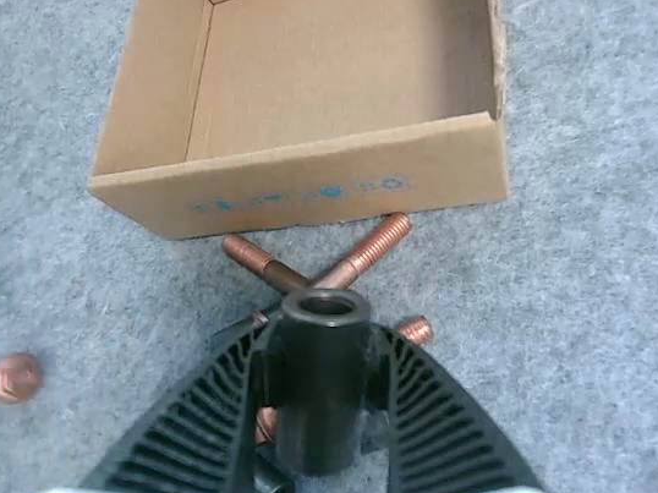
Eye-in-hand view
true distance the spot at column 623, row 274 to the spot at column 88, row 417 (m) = 0.214
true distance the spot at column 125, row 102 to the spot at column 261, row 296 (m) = 0.101
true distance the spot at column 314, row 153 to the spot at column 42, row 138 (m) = 0.220
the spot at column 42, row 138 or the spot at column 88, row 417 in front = spot at column 88, row 417
